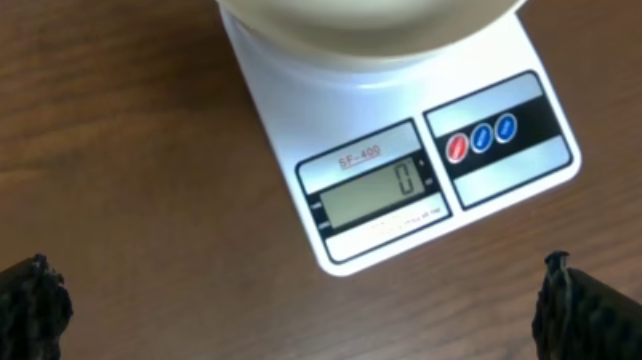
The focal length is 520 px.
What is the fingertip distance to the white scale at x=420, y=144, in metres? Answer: It measures 0.187 metres.
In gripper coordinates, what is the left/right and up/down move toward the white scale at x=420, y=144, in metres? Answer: You'd move 0.060 metres to the right and 0.063 metres down.
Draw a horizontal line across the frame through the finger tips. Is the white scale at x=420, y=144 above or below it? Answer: In the frame, the white scale at x=420, y=144 is above the finger tips.
